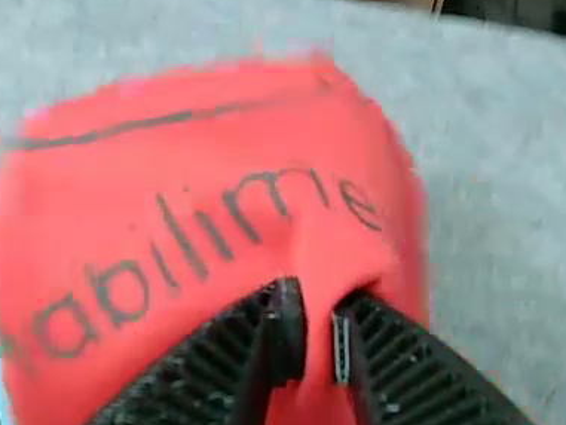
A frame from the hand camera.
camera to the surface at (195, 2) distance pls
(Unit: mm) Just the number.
509
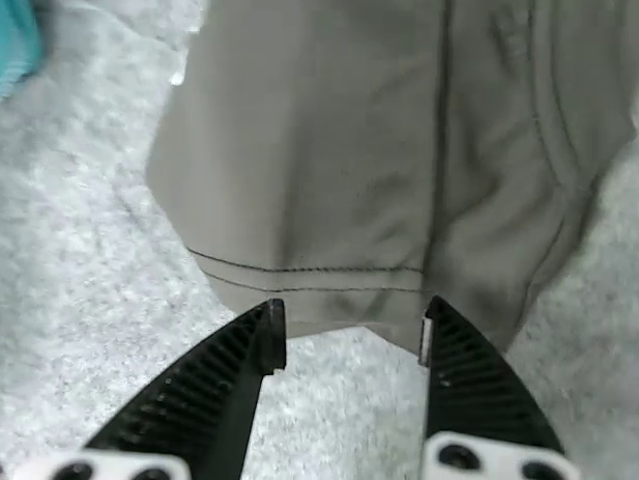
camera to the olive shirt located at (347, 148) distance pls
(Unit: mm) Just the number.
147
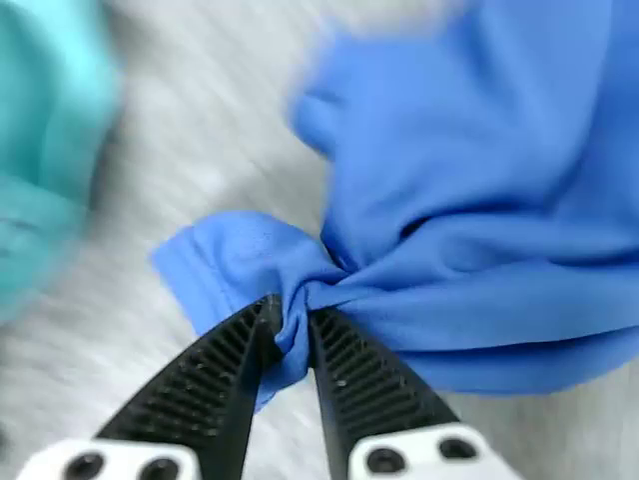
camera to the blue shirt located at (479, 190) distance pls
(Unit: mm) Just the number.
149
